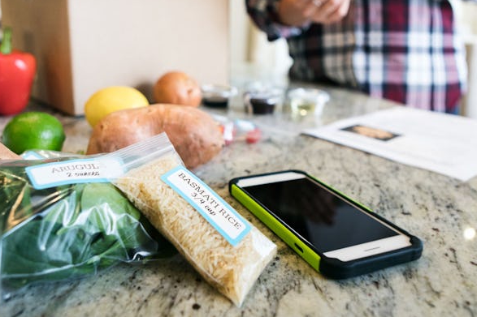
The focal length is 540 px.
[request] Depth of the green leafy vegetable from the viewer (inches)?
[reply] 12.3 inches
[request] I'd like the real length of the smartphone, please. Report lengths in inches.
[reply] 5.7 inches
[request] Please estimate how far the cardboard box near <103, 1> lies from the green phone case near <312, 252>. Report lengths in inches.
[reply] 18.7 inches
